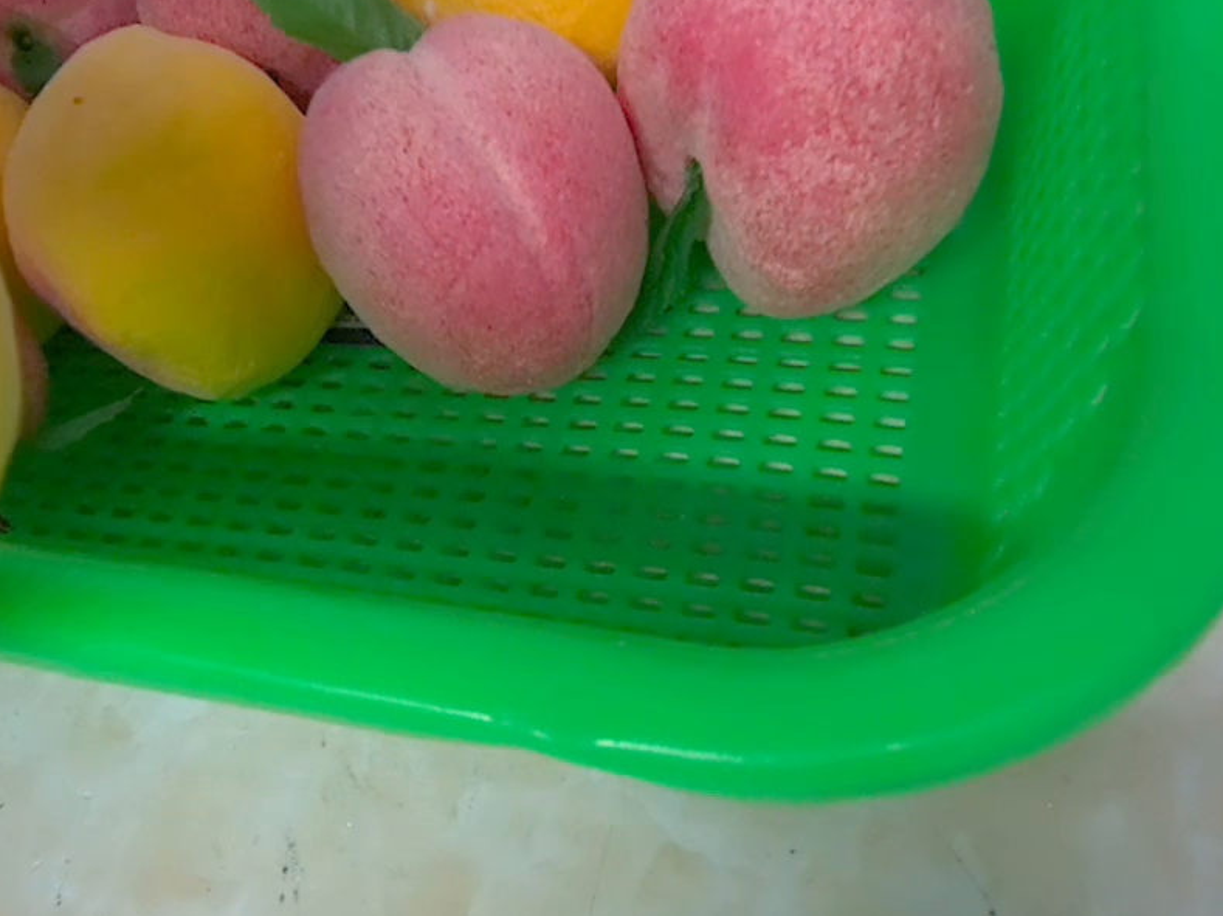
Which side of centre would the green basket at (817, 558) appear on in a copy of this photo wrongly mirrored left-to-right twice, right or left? right
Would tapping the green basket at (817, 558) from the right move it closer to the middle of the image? yes
